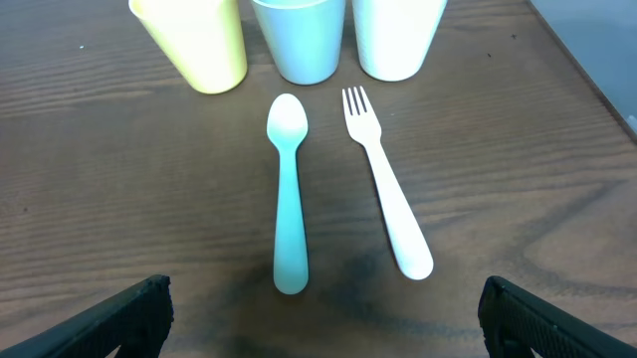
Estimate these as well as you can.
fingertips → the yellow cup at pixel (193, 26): 21.4 centimeters
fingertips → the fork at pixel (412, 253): 12.5 centimeters
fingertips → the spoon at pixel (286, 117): 19.1 centimeters
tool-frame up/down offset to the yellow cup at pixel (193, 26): up 7.0 centimeters
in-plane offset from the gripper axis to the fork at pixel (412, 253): right 5.9 centimeters; down 6.0 centimeters
